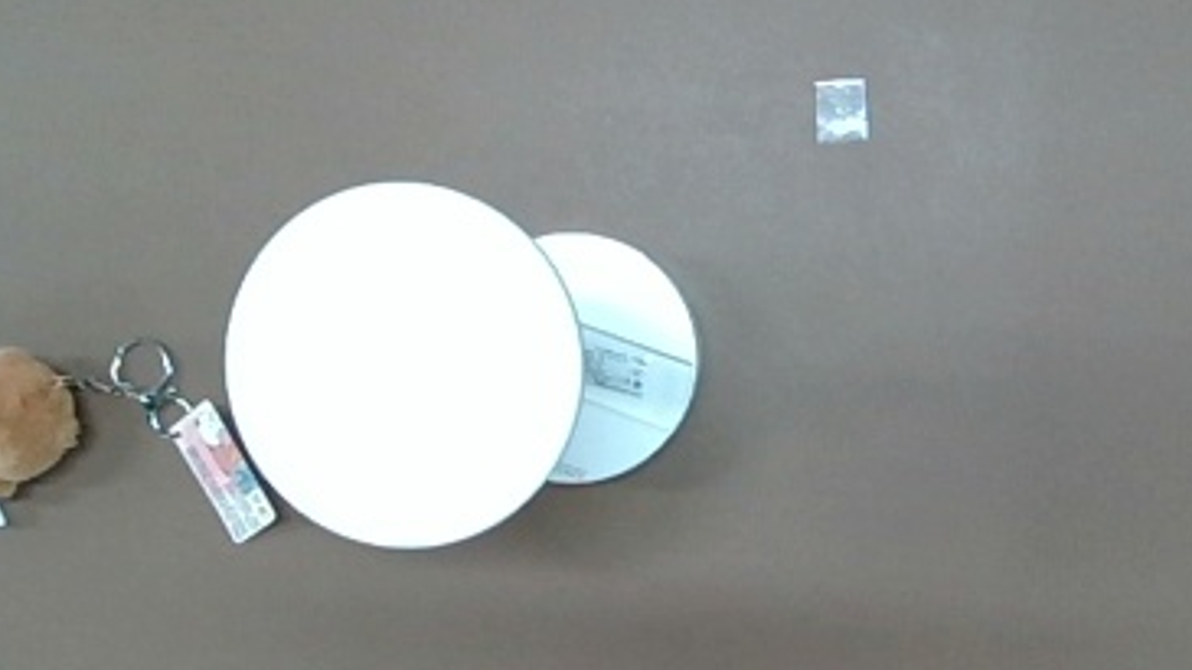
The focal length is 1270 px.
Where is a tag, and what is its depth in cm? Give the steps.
Location: (213, 455)
Edges: (188, 414), (258, 532)
Apparent size = sqrt((258 - 188)^2 + (532 - 414)^2) = 137 px
Physical size ≈ 6.8 cm
Depth = focal length * physical size / apparent size = 1270 * 6.8 / 137 = 63.0 cm
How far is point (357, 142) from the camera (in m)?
0.624
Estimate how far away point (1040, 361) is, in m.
0.613
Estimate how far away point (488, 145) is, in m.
0.621
